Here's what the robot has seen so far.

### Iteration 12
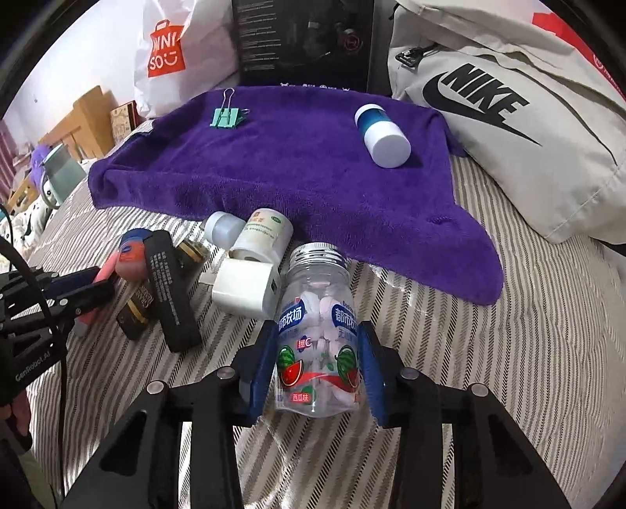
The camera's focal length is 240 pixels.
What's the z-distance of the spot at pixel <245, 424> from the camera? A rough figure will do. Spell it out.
Sixty-three millimetres.

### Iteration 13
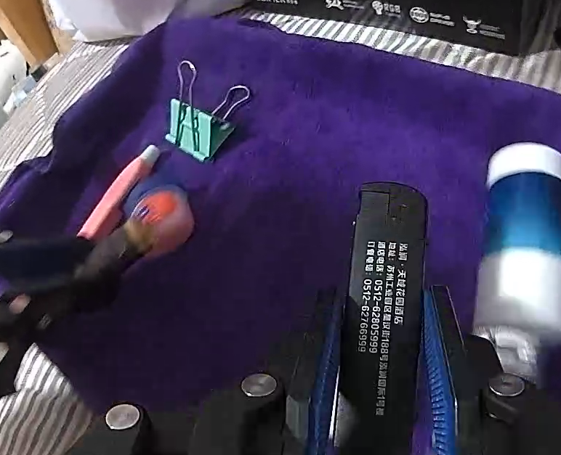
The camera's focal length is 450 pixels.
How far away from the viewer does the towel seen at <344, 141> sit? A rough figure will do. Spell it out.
Two hundred twenty-five millimetres.
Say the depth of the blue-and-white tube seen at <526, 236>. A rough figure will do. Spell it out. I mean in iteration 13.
One hundred thirty-seven millimetres.
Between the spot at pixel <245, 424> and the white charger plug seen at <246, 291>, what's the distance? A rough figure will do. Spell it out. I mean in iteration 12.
Sixty-two millimetres.
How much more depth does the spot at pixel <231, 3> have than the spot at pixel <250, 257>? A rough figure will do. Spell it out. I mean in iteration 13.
One hundred twelve millimetres.
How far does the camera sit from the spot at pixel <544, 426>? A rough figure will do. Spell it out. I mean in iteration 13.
Sixty-one millimetres.
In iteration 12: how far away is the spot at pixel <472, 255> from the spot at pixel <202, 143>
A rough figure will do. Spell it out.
Two hundred eighty millimetres.
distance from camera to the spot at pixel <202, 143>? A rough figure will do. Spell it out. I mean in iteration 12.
Two hundred twenty-eight millimetres.
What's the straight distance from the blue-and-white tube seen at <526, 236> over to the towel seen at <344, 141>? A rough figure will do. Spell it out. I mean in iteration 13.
One hundred thirteen millimetres.
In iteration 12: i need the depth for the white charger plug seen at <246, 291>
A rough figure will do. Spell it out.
One hundred eleven millimetres.
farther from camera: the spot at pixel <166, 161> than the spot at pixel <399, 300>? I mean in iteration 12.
Yes.
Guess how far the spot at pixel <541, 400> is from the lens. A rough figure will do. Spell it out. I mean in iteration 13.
Sixty-eight millimetres.
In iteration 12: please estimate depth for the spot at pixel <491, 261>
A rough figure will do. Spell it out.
One hundred nineteen millimetres.
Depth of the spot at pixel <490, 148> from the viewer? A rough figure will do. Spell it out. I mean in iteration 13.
One hundred eighty-seven millimetres.
